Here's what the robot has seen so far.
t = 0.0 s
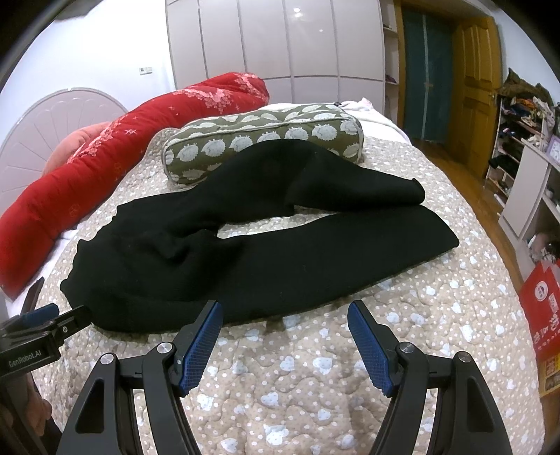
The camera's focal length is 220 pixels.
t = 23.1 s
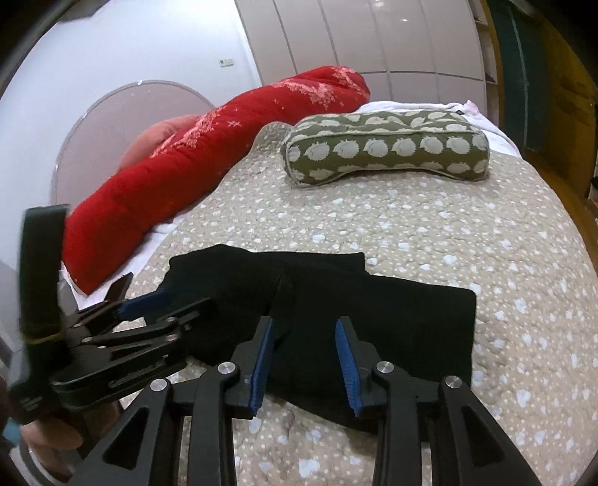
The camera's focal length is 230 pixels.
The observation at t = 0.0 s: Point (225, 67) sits 153.6 centimetres from the camera.
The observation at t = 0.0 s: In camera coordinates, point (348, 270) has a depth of 19.2 centimetres.
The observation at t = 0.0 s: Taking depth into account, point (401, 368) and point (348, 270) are 13.2 centimetres apart.
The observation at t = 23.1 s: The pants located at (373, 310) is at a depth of 18.3 centimetres.
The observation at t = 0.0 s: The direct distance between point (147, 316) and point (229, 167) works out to 22.0 centimetres.
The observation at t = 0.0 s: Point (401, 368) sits 6.3 centimetres from the camera.
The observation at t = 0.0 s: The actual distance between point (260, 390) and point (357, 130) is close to 41.7 centimetres.
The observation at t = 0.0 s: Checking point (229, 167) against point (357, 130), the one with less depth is point (229, 167).
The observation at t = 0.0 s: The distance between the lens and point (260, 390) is 13.6 centimetres.
